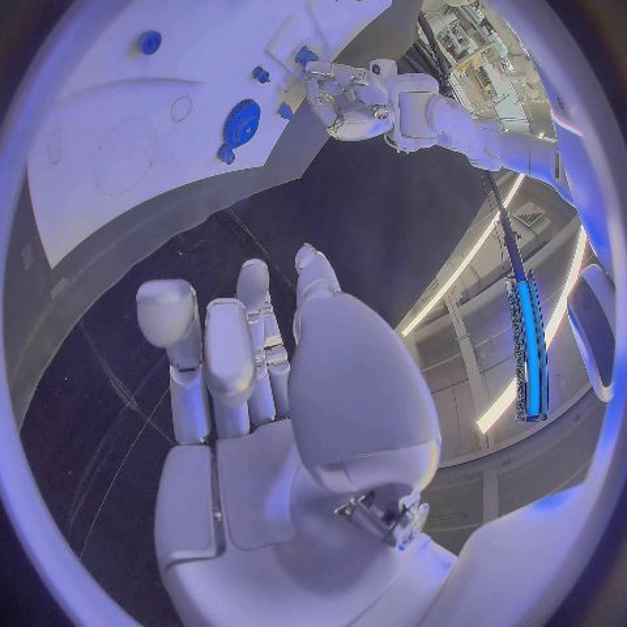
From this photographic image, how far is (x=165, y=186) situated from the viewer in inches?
5.45

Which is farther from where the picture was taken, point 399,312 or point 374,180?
point 399,312

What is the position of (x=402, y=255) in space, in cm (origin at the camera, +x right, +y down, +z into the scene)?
(63.0, -30.8, 105.2)

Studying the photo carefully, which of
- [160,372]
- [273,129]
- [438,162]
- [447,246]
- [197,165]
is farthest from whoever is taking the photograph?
[447,246]

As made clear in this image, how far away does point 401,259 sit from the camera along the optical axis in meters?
1.06

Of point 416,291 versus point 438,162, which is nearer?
point 438,162

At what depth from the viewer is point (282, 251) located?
97.7 cm

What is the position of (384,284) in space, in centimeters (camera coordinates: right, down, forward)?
(52.2, -15.9, 113.3)

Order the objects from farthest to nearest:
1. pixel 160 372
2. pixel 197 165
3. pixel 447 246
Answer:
1. pixel 447 246
2. pixel 160 372
3. pixel 197 165

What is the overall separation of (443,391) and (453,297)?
3.959 feet

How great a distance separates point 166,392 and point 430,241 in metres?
1.59

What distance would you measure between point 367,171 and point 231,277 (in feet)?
2.79

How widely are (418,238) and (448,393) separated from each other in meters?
2.23

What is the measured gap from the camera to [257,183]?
380mm

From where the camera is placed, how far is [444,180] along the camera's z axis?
841 mm

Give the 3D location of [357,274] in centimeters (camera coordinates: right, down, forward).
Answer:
(31.4, -19.5, 109.2)

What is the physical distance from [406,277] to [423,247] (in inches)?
8.30

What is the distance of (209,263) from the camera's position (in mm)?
708

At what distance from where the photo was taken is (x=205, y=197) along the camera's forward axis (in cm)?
23.8

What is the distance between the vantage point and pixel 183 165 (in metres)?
0.14

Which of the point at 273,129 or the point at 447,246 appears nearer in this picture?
the point at 273,129

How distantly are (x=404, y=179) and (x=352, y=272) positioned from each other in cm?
57.6

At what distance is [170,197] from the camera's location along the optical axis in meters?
0.17
